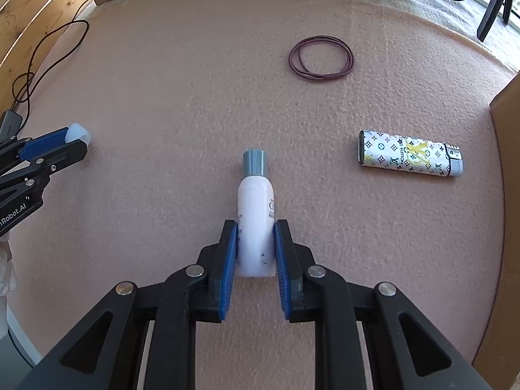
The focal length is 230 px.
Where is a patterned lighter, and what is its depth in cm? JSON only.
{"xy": [379, 150], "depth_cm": 12.4}
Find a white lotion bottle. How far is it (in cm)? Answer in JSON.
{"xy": [254, 192], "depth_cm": 12.2}
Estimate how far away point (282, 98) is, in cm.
15.7
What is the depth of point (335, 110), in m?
0.148
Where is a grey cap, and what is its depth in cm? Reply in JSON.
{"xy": [254, 158], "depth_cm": 13.2}
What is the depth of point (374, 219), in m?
0.123
